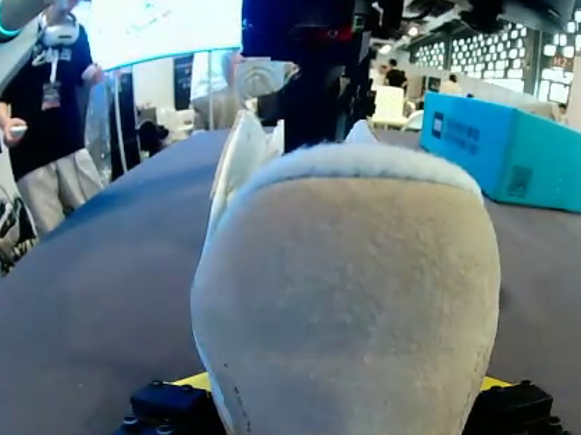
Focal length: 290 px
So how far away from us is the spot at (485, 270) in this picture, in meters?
0.048m.
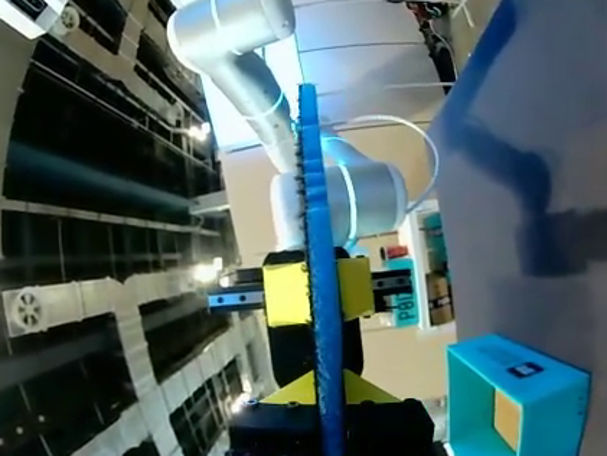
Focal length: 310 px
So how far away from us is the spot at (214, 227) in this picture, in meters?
6.508m.
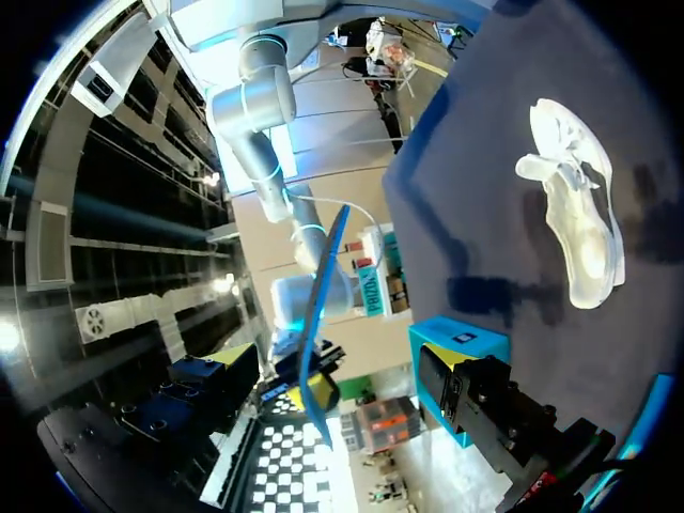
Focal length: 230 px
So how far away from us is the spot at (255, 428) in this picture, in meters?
5.262m.
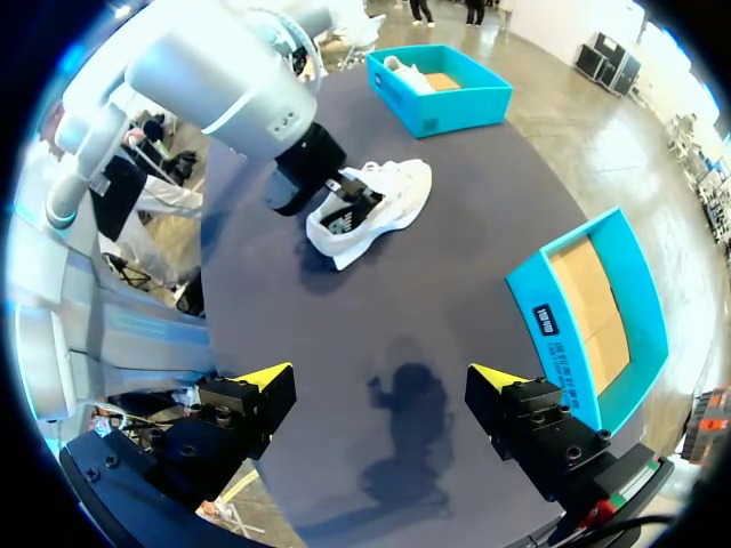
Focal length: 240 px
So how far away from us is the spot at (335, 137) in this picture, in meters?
0.569m.
